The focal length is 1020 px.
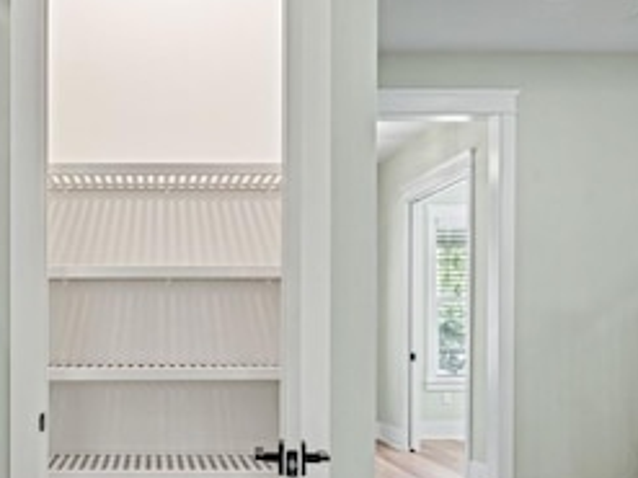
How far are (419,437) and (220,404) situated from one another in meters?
7.06

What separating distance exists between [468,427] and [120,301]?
4.63 metres

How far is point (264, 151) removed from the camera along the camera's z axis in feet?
13.1

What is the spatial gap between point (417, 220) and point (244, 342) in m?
6.82

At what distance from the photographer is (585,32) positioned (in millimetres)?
6682

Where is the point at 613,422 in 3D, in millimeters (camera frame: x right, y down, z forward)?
(1880, 1205, 6941)

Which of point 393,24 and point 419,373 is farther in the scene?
point 419,373

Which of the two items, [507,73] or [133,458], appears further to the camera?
[507,73]

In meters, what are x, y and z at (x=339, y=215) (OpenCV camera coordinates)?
(0.05, -0.06, 3.13)

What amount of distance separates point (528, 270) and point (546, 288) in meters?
0.16

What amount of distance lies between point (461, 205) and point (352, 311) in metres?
8.42

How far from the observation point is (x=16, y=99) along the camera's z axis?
297 cm

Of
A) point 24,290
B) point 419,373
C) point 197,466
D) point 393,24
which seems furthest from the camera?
point 419,373

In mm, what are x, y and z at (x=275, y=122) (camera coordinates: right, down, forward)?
(-177, -439, 4025)

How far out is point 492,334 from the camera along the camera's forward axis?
7015mm

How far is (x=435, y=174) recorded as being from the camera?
8911 mm

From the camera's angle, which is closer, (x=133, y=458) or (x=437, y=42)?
(x=133, y=458)

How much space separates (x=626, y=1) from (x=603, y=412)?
254 centimetres

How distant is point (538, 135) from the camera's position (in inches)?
279

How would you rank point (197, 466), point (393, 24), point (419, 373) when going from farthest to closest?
point (419, 373), point (393, 24), point (197, 466)

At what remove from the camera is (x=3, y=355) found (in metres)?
2.94

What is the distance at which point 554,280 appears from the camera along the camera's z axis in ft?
23.0

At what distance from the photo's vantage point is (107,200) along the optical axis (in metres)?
3.91
